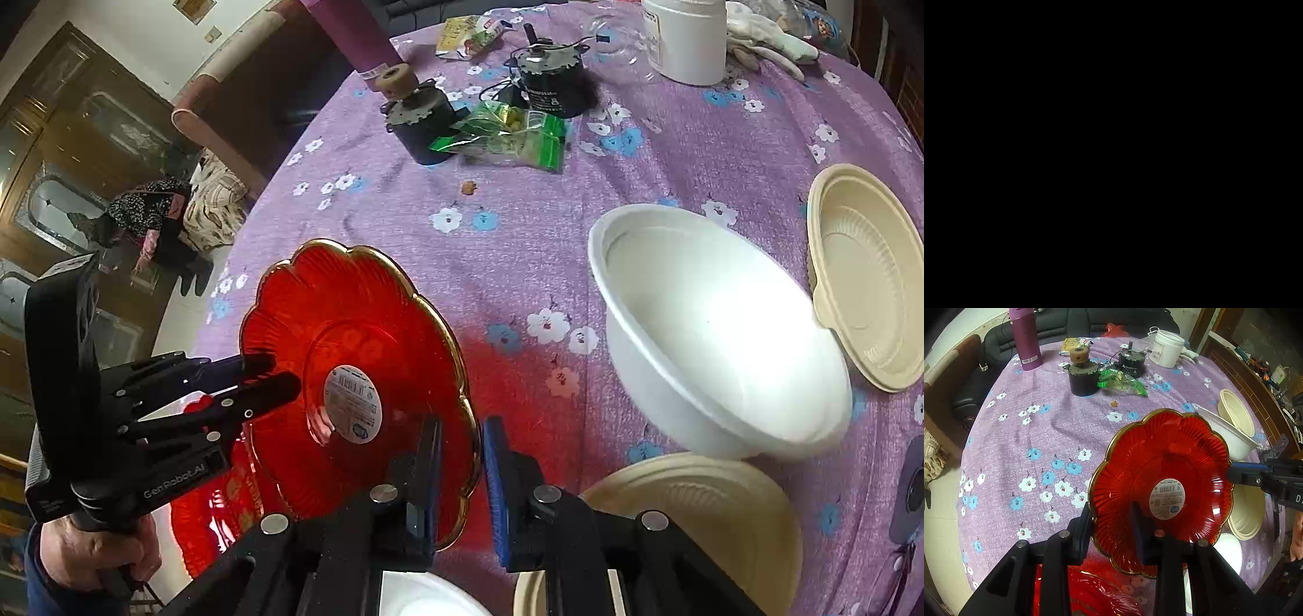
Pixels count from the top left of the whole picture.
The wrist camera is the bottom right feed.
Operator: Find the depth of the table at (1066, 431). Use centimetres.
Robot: 22.6 centimetres
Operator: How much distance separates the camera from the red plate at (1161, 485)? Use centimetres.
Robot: 14.3 centimetres
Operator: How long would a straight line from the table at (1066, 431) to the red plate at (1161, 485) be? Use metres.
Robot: 0.170 metres
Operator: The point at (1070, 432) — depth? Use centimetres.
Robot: 22.6 centimetres
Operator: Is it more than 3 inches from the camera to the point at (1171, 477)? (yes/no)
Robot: yes
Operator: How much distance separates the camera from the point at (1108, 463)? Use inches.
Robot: 4.3 inches
